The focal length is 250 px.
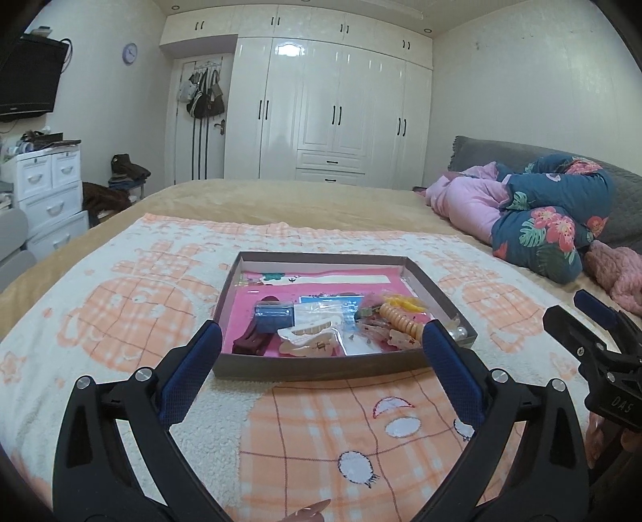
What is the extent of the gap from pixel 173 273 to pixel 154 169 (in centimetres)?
299.4

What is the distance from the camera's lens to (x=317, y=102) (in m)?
2.328

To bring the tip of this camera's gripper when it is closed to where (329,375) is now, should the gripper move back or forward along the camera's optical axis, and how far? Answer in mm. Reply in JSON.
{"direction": "forward", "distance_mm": 93}

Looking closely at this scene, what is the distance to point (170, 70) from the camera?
2.131 meters

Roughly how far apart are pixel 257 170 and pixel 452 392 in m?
2.747

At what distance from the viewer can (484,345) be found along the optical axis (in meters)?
0.270

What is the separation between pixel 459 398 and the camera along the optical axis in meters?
0.066

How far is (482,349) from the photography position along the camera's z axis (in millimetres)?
266

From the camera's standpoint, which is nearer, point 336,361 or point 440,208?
point 336,361

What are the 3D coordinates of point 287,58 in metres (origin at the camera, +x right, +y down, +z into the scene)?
(-0.362, -2.160, 2.052)

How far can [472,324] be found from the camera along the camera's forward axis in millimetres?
314

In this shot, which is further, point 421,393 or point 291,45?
point 291,45

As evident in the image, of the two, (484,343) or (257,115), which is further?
(257,115)

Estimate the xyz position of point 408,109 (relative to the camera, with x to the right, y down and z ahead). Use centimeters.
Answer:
(106.0, -175.9, 246.9)

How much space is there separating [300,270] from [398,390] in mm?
260

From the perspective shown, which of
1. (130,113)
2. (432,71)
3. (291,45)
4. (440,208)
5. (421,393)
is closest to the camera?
(421,393)

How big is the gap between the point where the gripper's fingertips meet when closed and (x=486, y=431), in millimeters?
100

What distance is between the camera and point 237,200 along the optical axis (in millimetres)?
931

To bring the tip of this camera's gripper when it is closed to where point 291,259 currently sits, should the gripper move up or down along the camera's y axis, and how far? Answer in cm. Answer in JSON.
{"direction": "up", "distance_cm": 2.8}

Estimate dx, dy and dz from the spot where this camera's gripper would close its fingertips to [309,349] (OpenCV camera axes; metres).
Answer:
(-0.012, 0.063, 0.114)

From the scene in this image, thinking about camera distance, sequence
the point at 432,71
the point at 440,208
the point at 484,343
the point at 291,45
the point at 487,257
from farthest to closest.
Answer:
the point at 432,71 → the point at 291,45 → the point at 440,208 → the point at 487,257 → the point at 484,343

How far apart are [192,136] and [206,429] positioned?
342.2 centimetres

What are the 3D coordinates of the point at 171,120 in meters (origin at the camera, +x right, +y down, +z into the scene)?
(-1.994, -1.809, 2.499)

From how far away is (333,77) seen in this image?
2.224 metres

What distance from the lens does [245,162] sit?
2.470m

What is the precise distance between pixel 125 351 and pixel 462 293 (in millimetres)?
528

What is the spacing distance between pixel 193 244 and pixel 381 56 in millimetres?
3038
